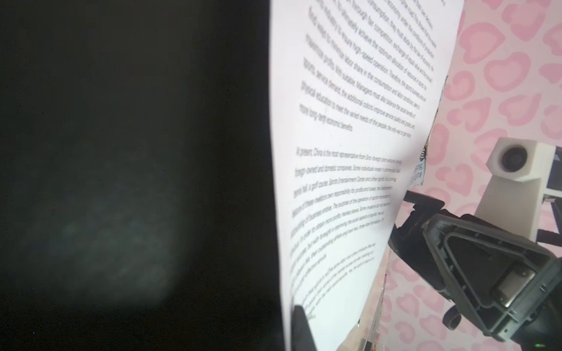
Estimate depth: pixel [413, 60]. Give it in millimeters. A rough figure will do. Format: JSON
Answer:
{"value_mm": 148}
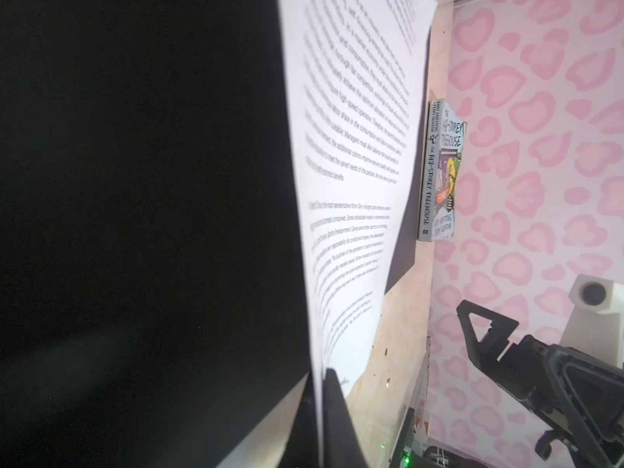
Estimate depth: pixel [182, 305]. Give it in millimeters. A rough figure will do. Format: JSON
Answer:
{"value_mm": 83}
